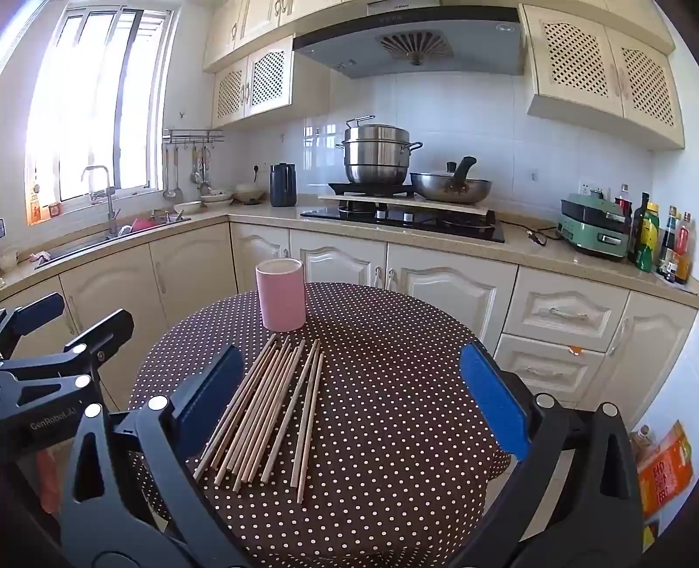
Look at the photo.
From where this photo was taken, how far away is the surface at x=313, y=245?
a) 199.3 cm b) 100.6 cm
Answer:
b)
How far is the surface at x=278, y=78 from where the picture was taken?
a) 77.2 cm b) 169.4 cm c) 114.3 cm
Answer:
c)
Check whether the surface at x=424, y=203 lies at a greater depth than the brown polka-dot cloth at x=393, y=341.
a) No b) Yes
Answer:
b)
Which object lies further away from the lens, the upright pink cylindrical holder at x=280, y=294 or the surface at x=426, y=492?
a) the upright pink cylindrical holder at x=280, y=294 b) the surface at x=426, y=492
Answer:
a)
How much extra distance from the camera does the surface at x=474, y=131 have compared with the surface at x=539, y=307?
a) 41.3 cm b) 155.8 cm c) 80.2 cm d) 302.5 cm
Answer:
a)
Can you tell how far the surface at x=450, y=438 is from the camera?
a) 25.2 cm b) 6.9 cm c) 10.6 cm d) 16.4 cm
Answer:
a)
